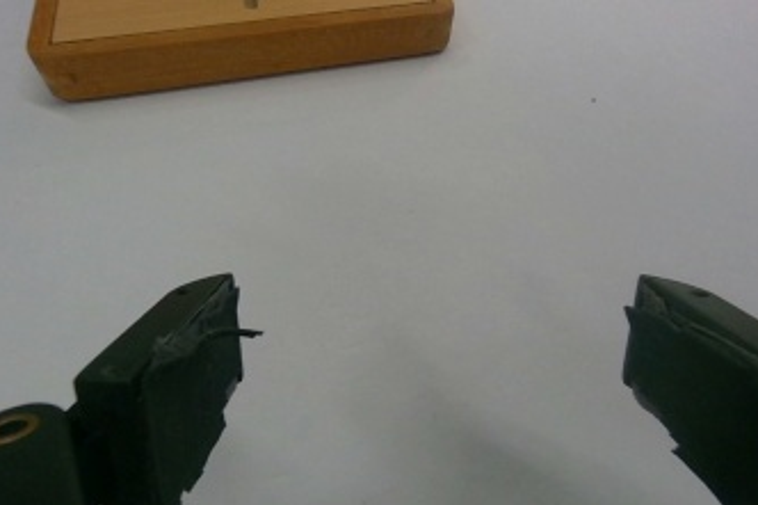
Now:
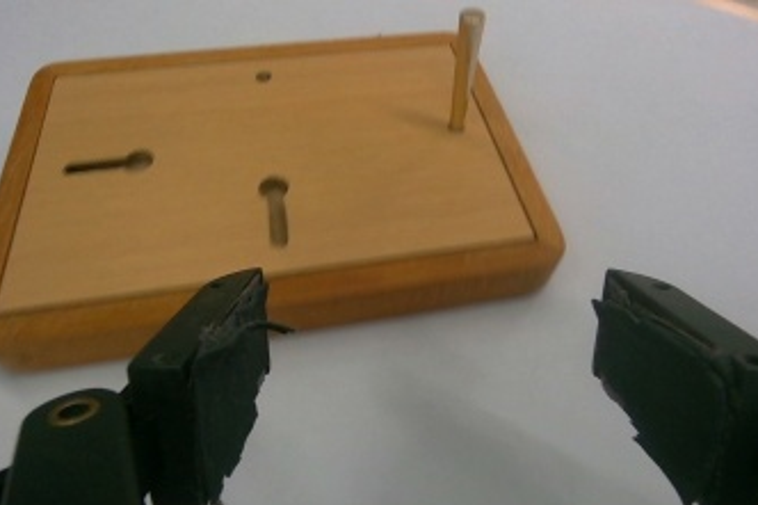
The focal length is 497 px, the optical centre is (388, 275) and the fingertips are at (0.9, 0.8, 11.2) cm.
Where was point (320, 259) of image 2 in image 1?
[281, 14]
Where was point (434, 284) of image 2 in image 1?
[361, 28]
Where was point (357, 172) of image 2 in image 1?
out of view
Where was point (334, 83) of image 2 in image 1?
out of view
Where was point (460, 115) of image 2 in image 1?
out of view
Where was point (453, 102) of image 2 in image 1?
out of view
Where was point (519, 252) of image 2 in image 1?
[420, 7]
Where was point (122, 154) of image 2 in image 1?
out of view
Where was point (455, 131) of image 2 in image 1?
out of view
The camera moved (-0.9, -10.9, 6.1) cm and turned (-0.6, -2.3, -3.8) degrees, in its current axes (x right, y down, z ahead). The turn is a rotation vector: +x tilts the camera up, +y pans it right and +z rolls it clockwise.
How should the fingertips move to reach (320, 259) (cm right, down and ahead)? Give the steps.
Match in image 1: (281, 14)
Lens distortion: small
Without the rotation = (281, 14) rotated by (0.6, 2.3, 3.8) degrees = (319, 3)
Disparity in y = 3 − 259 = -256 px
Pixels from centre = 3 − 275 = -272 px
Depth = (focal length × move down − pixels from centre × move ahead) / disparity = (497 × (-10.9) − (-272) × 6.1) / (-256) = (-5417.3 − (-1659.2)) / (-256) = -3758.1 / (-256) = 14.7 cm
Right of the camera = (x − centre x) × depth / focal length = (320 − 388) × 14.7 / 497 = -2.0 cm
Down from the camera = (y − centre y) × depth / focal length = (259 − 275) × 14.7 / 497 = -0.5 cm
Offset = (right, down, depth) − fingertips = (-2.0, -0.5, 14.7) − (0.9, 0.8, 11.2) = (-2.9, -1.3, 3.5) cm
Would closing now pinch that exact spot? no
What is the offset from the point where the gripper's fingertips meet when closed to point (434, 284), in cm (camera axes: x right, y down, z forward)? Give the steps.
Match in image 1: (361, 28)
Lens distortion: small
Without the rotation = (361, 28) rotated by (0.6, 2.3, 3.8) degrees = (398, 21)
Disparity in y = 21 − 284 = -263 px
Pixels from centre = 21 − 275 = -254 px
Depth = (focal length × move down − pixels from centre × move ahead) / disparity = (497 × (-10.9) − (-254) × 6.1) / (-263) = (-5417.3 − (-1549.4)) / (-263) = -3867.9 / (-263) = 14.7 cm
Right of the camera = (x − centre x) × depth / focal length = (434 − 388) × 14.7 / 497 = 1.4 cm
Down from the camera = (y − centre y) × depth / focal length = (284 − 275) × 14.7 / 497 = 0.3 cm
Offset = (right, down, depth) − fingertips = (1.4, 0.3, 14.7) − (0.9, 0.8, 11.2) = (0.5, -0.5, 3.5) cm
Would closing now pinch that exact spot? no
